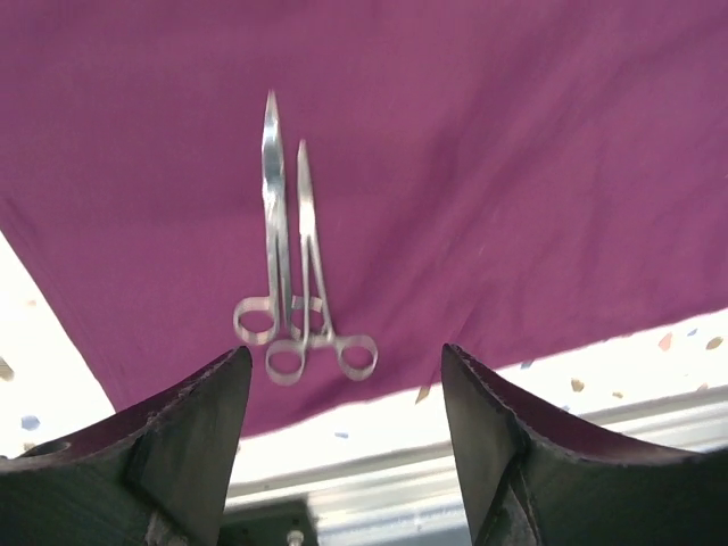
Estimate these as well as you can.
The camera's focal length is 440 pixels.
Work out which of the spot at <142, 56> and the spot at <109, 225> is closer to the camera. spot at <142, 56>
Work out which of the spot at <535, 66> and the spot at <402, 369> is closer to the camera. spot at <535, 66>
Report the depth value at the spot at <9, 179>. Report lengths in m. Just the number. 0.206
